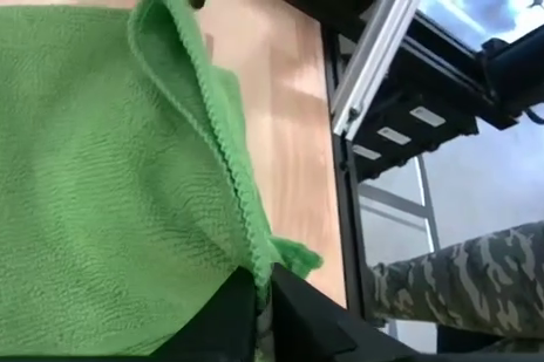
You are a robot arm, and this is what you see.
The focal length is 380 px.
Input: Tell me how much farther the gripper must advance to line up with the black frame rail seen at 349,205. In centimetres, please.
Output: 14.6 centimeters
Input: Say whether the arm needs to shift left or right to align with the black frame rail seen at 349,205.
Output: right
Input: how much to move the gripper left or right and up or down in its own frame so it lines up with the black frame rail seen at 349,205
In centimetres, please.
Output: right by 7.5 centimeters / down by 2.6 centimeters
